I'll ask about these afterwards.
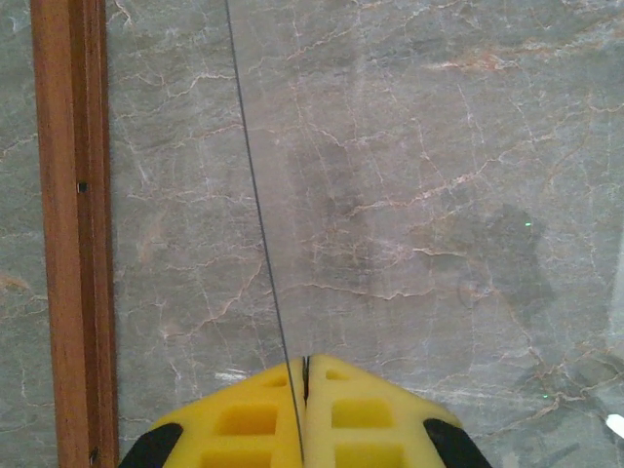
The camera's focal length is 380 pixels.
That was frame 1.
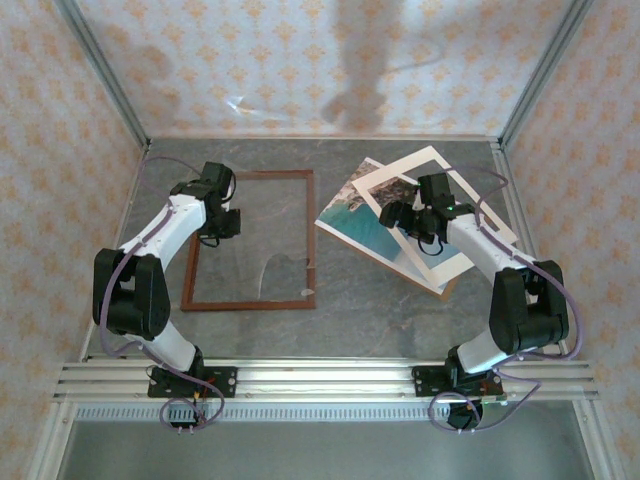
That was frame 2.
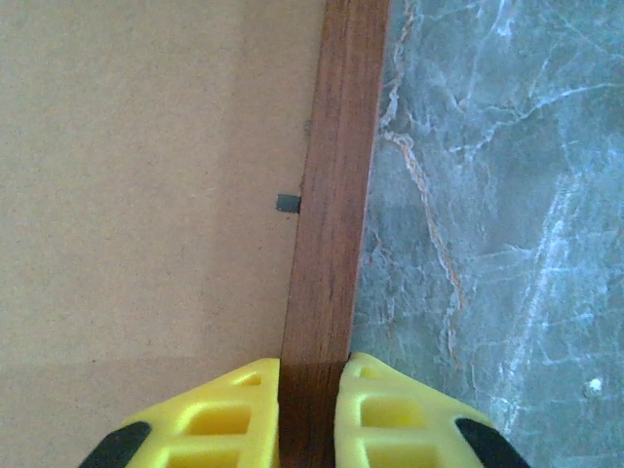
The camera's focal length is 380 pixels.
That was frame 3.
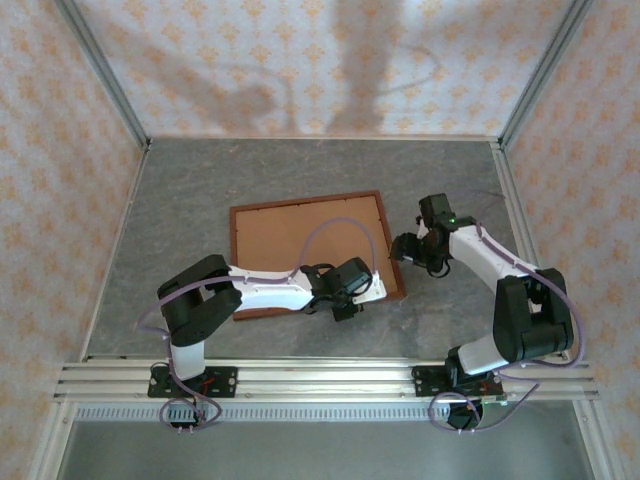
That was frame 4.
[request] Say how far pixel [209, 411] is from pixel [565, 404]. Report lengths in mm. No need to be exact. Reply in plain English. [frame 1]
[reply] My estimate is 193 millimetres.
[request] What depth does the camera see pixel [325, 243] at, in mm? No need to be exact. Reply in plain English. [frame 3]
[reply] That's 88 millimetres.
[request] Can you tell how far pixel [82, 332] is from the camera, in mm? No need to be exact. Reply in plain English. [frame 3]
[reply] Depth: 110 millimetres.
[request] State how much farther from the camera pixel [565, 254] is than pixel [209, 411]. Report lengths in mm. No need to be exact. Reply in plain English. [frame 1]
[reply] It's 107 millimetres farther away.
